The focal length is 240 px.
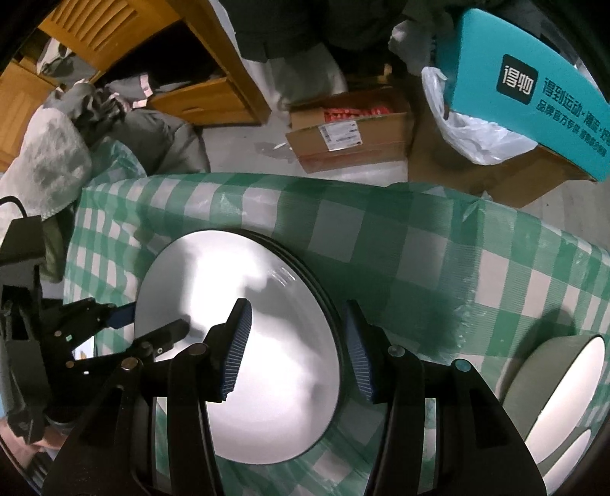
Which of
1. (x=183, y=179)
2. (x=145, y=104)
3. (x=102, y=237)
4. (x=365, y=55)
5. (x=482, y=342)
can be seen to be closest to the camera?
(x=482, y=342)

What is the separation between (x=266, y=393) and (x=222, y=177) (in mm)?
176

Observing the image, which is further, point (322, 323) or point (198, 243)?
point (198, 243)

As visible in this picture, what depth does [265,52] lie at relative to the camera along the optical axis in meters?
0.226

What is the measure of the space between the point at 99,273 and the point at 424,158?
59.0 centimetres

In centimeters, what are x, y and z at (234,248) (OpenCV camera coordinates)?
(-3.9, 0.1, 14.6)

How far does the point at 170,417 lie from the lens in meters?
0.043

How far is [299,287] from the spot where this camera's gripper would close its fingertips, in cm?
1.5

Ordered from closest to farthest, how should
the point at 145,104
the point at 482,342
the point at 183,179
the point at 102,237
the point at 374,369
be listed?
the point at 374,369, the point at 482,342, the point at 183,179, the point at 102,237, the point at 145,104

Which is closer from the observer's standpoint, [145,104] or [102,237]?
[102,237]

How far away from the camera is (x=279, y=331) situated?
14.2 cm

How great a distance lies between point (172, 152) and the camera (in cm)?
61.1

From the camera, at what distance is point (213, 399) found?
6.2 cm

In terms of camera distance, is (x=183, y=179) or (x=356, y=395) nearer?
(x=356, y=395)

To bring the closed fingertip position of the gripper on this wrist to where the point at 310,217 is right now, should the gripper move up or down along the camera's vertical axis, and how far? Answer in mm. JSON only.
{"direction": "up", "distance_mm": 56}

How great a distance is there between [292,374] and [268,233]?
10.1 centimetres

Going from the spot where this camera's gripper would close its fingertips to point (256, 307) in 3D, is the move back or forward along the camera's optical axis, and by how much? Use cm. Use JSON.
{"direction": "forward", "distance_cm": 2.0}

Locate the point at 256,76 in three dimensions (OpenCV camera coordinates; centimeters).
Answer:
(-7.6, -33.4, 36.8)

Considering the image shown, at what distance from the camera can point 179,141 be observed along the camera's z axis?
0.620 metres

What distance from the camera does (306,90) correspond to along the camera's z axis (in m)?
0.451

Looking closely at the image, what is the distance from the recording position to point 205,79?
1.978 feet

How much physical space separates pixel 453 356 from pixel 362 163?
47.9 cm

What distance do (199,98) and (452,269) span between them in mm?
676

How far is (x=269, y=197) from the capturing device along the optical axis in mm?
170

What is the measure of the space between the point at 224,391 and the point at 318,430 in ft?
0.286

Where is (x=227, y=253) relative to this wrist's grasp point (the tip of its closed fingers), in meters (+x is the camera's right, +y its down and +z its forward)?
(-0.046, -0.032, 0.021)

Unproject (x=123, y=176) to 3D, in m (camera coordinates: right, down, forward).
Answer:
(-0.343, -0.140, 0.361)
